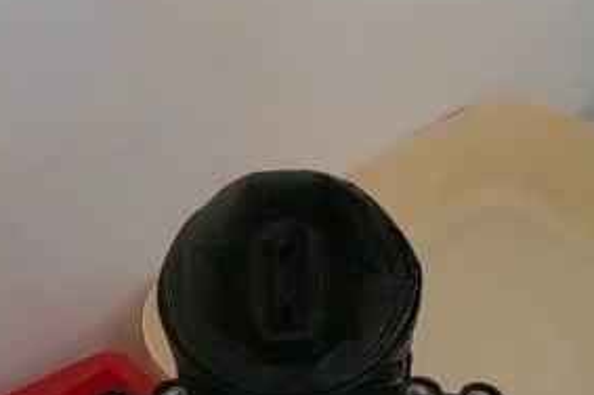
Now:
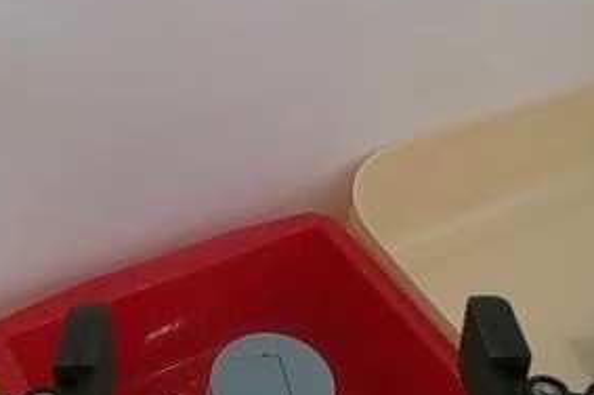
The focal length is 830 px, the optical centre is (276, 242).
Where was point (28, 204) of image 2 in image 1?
out of view
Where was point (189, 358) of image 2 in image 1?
out of view
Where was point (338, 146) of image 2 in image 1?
[123, 274]
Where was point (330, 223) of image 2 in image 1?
[123, 361]
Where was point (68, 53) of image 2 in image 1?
out of view
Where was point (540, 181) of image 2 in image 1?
hidden
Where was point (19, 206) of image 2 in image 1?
out of view
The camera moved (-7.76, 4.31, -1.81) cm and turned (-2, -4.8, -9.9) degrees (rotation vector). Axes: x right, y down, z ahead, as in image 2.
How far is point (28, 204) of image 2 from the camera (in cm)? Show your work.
In image 1: out of view, so can't triangulate
Depth: about 35.0 cm
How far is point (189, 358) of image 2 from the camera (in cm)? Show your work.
In image 1: out of view, so can't triangulate
Depth: about 43.4 cm
